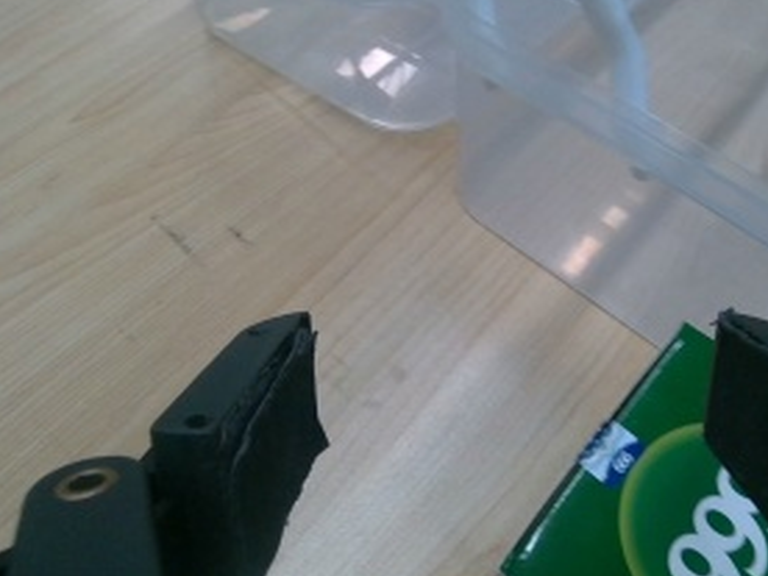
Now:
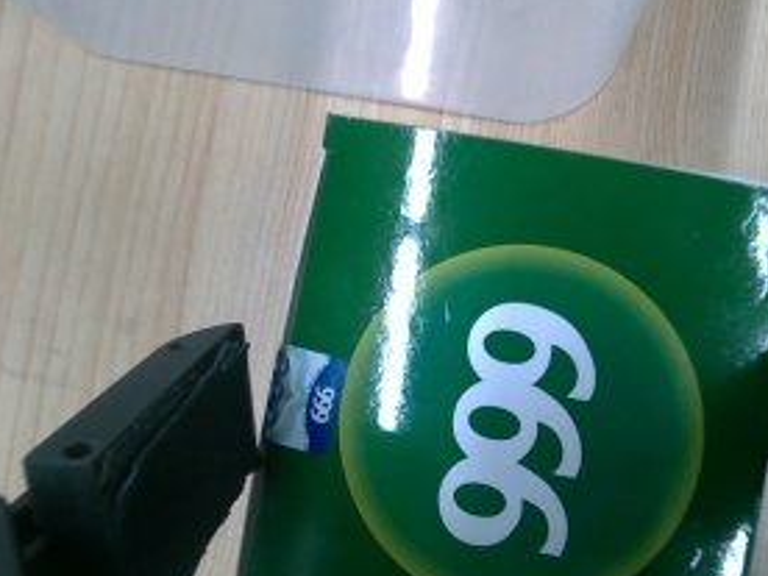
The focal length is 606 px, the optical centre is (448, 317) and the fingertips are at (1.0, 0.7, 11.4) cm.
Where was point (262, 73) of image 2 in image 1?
[567, 277]
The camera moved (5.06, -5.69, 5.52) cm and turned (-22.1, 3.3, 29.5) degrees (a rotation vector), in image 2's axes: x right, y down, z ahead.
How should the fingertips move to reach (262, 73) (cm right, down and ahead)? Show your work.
Same point in image 1: (567, 277)
Lens distortion: small
With the camera's turn undone = (567, 277) rotated by (22.1, -3.3, -29.5) degrees = (441, -18)
Parallax in x = 441 - 262 = 179 px
Pixels from centre = 441 - 448 = -7 px
Depth = (focal length * move right - pixels from centre * move ahead) / parallax = (606 * 5.06 - (-7) * 5.52) / 179 = (3066.36 - (-38.64)) / 179 = 3105 / 179 = 17.3 cm
Right of the camera = (x - centre x) * depth / focal length = (262 - 448) * 17.3 / 606 = -5.3 cm
Down from the camera = (y - centre y) * depth / focal length = (73 - 317) * 17.3 / 606 = -7.0 cm
From the fingertips = (right, down, depth) - fingertips = (-5.3, -7.0, 17.3) - (1.0, 0.7, 11.4) = (-6.3, -7.7, 5.9) cm
Between the fingers? no
